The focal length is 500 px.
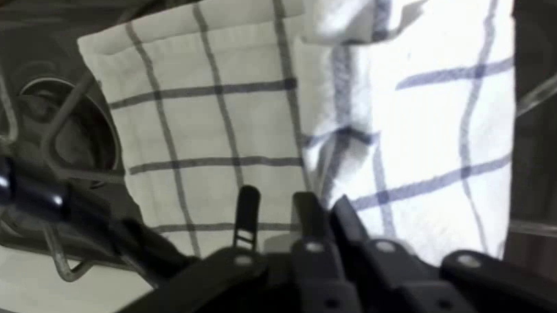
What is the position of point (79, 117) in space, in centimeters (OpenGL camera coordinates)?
(-13.3, 2.6, -32.6)

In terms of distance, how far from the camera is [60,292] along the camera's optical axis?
0.430 m

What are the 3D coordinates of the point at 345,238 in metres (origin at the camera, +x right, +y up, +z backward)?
(0.018, -0.023, -0.141)

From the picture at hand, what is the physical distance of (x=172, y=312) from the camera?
0.318 feet

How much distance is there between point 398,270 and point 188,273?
0.049 m

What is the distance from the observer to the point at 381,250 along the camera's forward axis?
12.9 centimetres

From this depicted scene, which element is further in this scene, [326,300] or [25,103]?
[25,103]

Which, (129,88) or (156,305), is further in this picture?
(129,88)

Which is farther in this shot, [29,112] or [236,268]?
[29,112]

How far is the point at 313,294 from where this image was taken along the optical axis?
0.329 feet

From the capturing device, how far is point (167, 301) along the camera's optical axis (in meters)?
0.101

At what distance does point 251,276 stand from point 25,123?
0.294 metres

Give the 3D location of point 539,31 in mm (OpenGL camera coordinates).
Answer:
(118, 57, -246)

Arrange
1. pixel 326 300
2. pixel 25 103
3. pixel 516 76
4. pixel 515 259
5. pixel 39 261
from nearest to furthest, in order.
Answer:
pixel 326 300 → pixel 516 76 → pixel 515 259 → pixel 25 103 → pixel 39 261

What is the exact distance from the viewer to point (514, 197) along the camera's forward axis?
0.937ft

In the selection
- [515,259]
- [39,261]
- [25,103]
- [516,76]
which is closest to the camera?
[516,76]

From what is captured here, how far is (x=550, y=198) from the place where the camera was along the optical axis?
0.917ft

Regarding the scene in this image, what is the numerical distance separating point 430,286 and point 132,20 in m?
0.198

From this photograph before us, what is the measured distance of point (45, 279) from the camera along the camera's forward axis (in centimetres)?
43.1

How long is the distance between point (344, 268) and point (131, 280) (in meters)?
0.304

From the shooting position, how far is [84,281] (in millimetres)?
415

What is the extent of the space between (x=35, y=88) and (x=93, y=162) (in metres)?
0.065

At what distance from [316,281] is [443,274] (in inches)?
1.41
